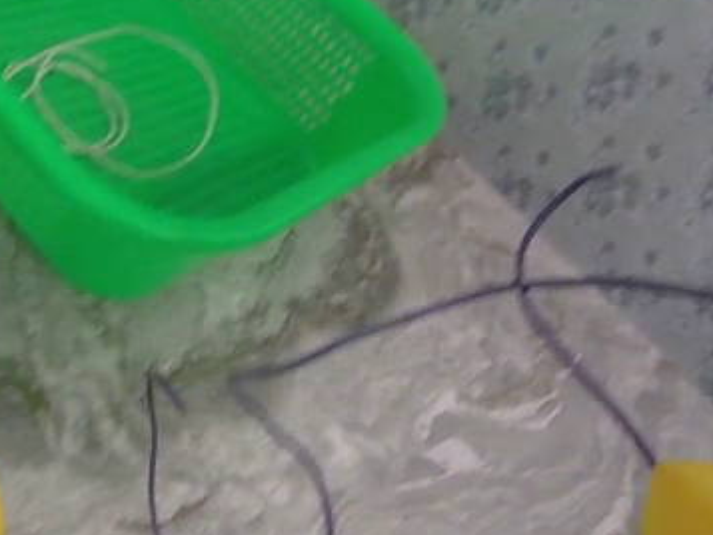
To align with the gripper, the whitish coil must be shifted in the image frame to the right.
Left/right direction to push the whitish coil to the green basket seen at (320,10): right.
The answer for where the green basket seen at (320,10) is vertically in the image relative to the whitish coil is up.
